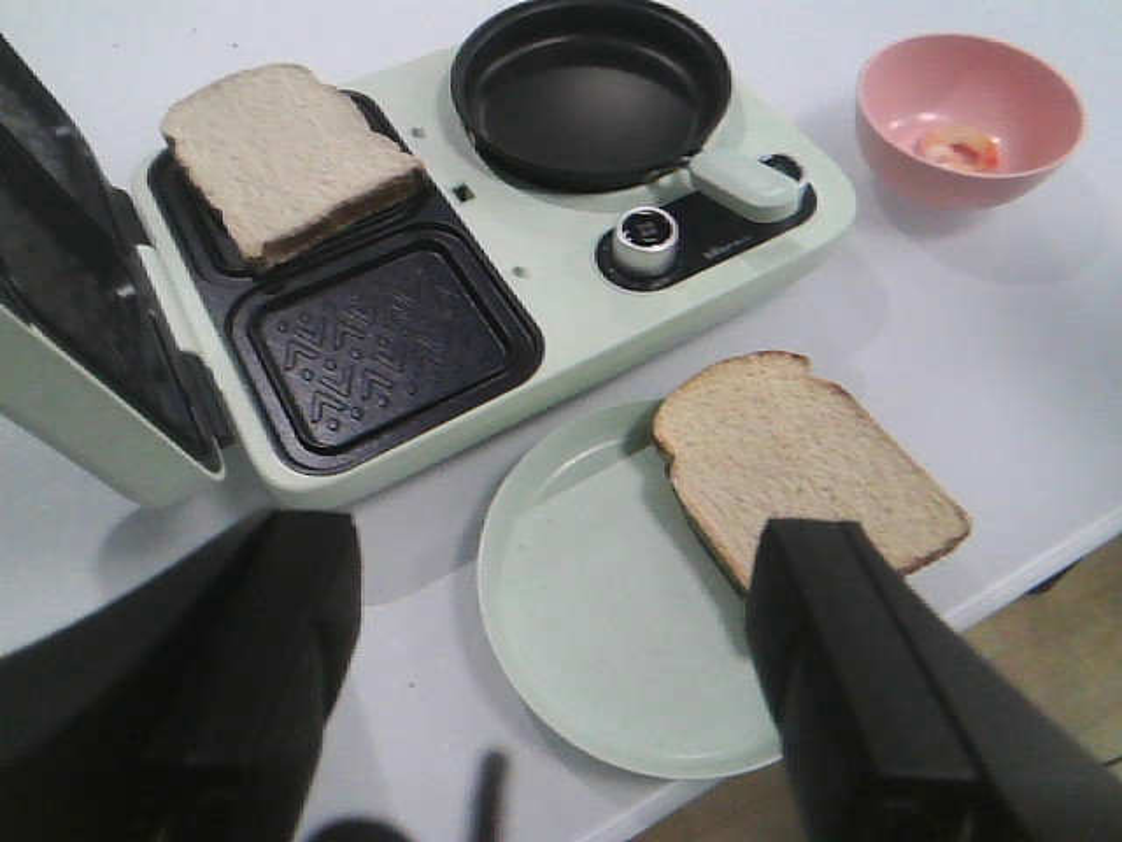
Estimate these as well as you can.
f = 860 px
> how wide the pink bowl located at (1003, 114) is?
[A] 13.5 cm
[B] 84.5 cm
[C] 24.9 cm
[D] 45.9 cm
[A]
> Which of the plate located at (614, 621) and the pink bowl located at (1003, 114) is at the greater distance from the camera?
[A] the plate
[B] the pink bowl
[B]
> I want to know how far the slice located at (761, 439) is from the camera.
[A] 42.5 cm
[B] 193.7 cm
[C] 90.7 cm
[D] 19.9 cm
[A]
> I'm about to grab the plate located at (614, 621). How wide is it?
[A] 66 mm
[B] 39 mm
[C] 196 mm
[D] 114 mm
[D]
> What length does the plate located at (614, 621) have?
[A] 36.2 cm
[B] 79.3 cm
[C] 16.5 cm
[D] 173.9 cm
[C]
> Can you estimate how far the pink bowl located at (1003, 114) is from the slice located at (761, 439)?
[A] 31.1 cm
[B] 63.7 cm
[A]
